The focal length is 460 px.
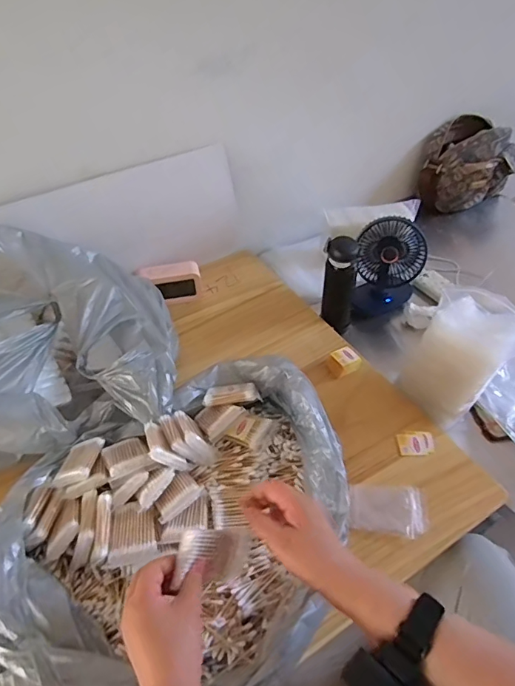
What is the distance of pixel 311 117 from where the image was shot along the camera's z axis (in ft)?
3.369

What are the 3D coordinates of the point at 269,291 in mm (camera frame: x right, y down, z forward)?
(26, -111, 1007)

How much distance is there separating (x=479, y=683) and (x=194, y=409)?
478mm

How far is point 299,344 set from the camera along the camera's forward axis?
0.974m

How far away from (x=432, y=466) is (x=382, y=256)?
1.505 feet

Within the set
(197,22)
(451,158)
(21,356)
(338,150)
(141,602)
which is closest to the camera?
(141,602)

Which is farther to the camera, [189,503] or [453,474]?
[453,474]

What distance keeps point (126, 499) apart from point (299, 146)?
820 mm

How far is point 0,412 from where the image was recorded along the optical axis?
645mm

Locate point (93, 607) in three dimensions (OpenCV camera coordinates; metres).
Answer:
(-0.197, 0.319, 0.560)

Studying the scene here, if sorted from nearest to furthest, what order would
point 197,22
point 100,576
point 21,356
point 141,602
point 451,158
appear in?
point 141,602 → point 100,576 → point 21,356 → point 197,22 → point 451,158

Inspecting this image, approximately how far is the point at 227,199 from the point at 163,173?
0.506 feet

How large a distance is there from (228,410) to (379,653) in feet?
1.178

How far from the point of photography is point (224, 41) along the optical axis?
0.904 m

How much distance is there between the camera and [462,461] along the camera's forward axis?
2.459 feet

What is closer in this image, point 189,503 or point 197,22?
point 189,503

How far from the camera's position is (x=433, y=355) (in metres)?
0.783

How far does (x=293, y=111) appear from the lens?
39.72 inches

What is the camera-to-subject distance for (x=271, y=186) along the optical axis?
1.075 metres

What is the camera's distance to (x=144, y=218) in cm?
113.6

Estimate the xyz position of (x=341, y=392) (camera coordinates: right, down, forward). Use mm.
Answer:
(150, 88, 832)

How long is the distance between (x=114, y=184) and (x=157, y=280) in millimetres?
292

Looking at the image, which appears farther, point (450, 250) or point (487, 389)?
point (450, 250)
